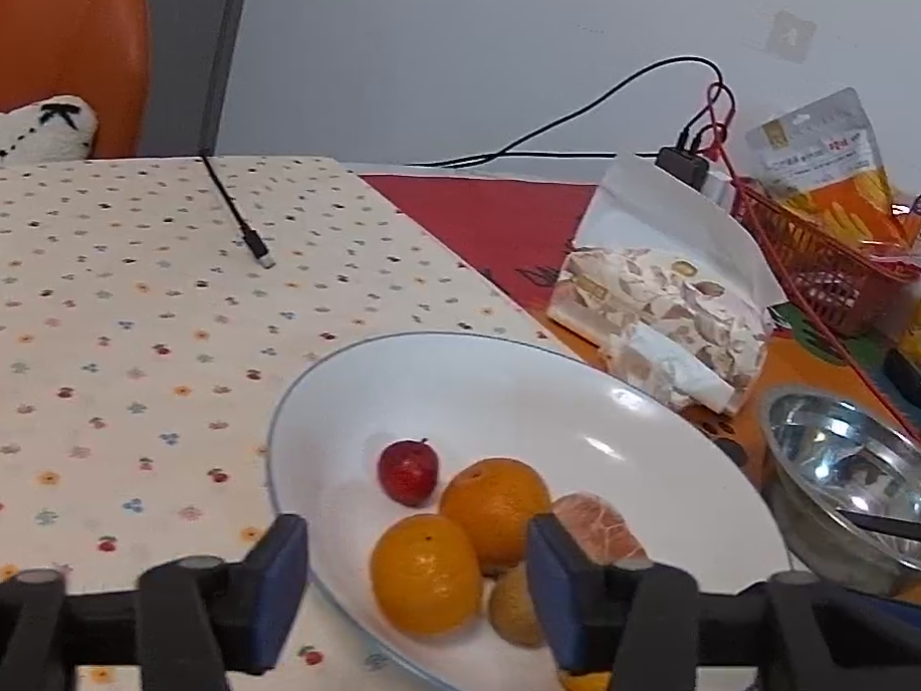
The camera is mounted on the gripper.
Spin the picture half a turn in its own plane. Which side of the small orange at <420, 568> is the peeled pink pomelo segment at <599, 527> on then, left or right?
A) left
B) right
A
Which side of the red fruit at <409, 469> needs a block so the peeled pink pomelo segment can't slide sideways into it, right or left, from the camera's view?
A) right
B) left
A
